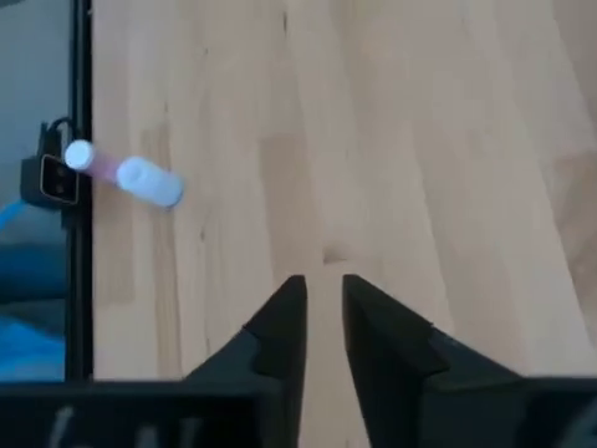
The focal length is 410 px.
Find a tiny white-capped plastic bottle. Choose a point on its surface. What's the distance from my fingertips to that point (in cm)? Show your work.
Where the fingertips would meet: pixel (331, 293), depth ≈ 10.9 cm
Tiny white-capped plastic bottle: pixel (153, 184), depth ≈ 36.2 cm
Forward = object depth − fingertip depth = 36.2 − 10.9 = 25.3 cm
Right of the fingertips ≈ -13.3 cm
Down from the fingertips ≈ -5.3 cm
Total distance = √(forward² + right² + down²) = √(25.3² + (-13.3)² + (-5.3)²) = 29.1 cm
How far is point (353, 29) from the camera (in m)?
0.394
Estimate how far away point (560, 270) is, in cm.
30.8
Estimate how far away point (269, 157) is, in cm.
38.7
